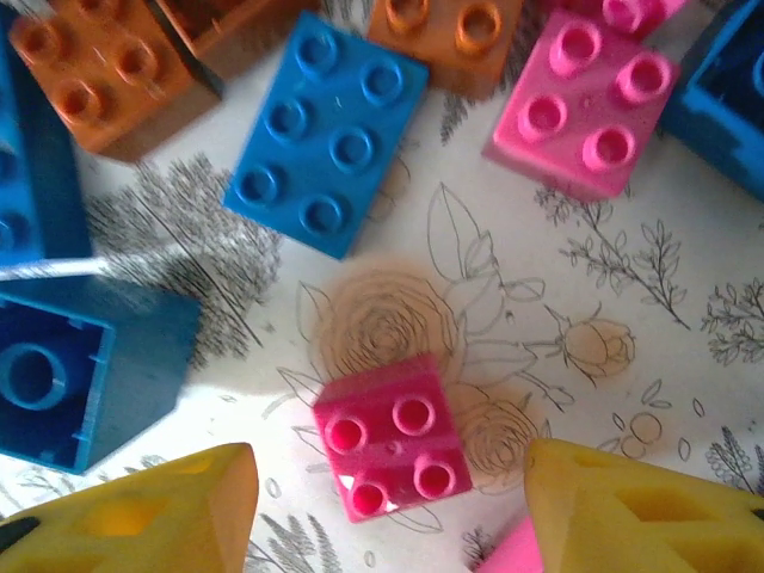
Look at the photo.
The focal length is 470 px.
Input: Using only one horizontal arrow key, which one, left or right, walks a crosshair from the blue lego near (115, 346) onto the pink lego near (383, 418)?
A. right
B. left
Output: A
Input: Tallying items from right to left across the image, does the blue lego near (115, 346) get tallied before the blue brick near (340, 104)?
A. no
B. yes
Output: A
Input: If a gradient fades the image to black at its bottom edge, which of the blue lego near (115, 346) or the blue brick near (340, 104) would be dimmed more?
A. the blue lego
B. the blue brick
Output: A
